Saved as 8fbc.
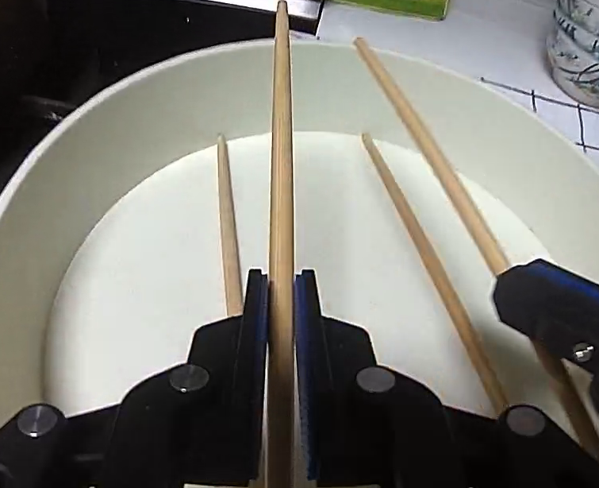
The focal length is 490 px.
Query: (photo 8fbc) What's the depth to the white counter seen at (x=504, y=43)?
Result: about 45.0 cm
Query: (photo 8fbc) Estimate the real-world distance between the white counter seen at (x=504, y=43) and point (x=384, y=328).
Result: about 38.2 cm
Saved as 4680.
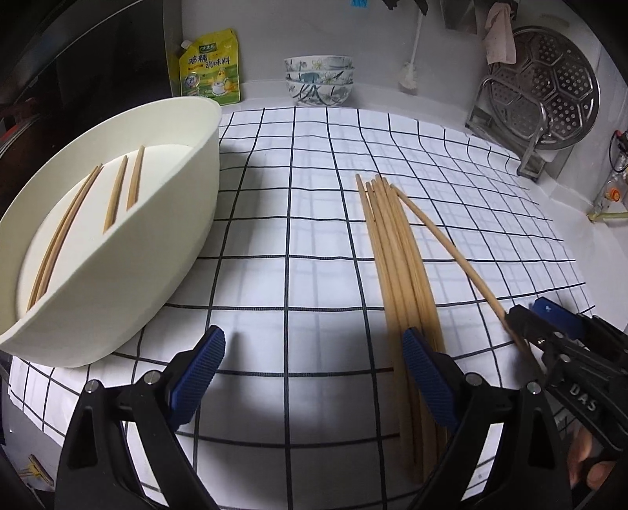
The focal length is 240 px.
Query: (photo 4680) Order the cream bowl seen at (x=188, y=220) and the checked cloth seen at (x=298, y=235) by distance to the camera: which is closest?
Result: the cream bowl
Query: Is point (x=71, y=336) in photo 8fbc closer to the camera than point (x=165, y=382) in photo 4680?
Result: no
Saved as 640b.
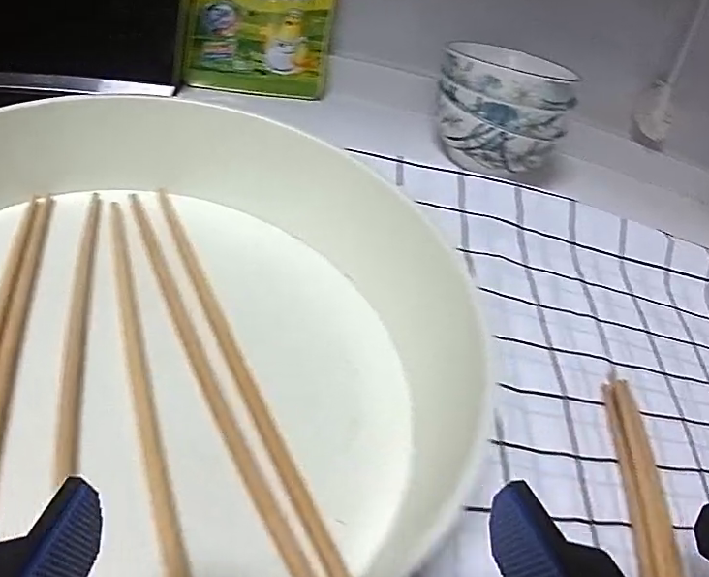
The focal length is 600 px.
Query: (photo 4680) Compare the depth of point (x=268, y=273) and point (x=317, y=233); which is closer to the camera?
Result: point (x=268, y=273)
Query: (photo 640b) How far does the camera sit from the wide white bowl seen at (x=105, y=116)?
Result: about 29.4 cm
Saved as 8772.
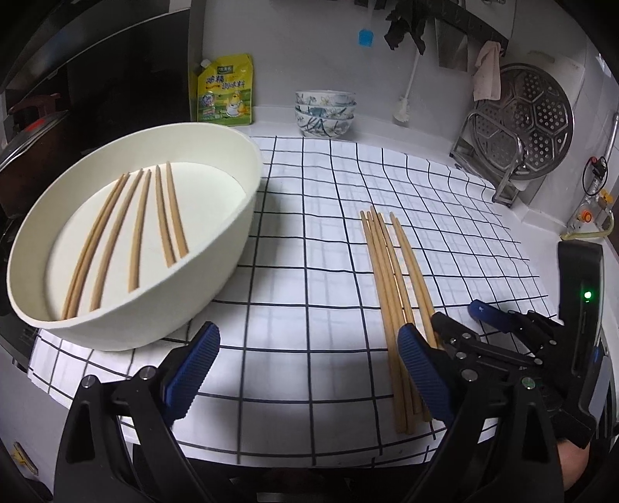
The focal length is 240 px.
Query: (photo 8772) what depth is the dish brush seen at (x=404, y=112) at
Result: about 46.1 cm
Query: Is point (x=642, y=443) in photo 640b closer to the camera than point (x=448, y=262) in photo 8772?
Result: no
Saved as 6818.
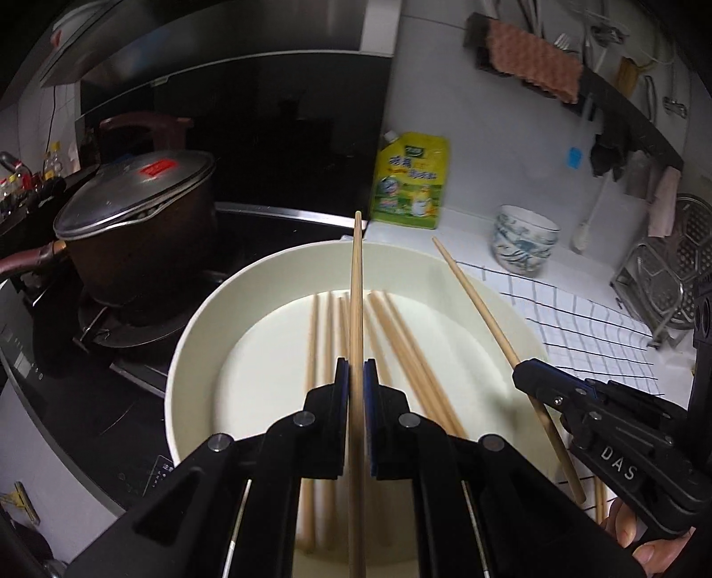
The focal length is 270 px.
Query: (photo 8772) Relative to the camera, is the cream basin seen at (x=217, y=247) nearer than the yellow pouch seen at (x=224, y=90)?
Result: yes
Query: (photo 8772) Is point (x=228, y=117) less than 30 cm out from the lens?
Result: no
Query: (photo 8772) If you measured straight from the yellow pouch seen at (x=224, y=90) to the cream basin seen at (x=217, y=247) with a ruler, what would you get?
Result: about 47.5 cm
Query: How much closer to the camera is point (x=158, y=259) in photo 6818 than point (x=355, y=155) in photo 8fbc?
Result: 8.7 cm
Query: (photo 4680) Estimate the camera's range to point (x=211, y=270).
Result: about 15.4 cm
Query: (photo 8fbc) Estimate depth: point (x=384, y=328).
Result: about 21.7 cm
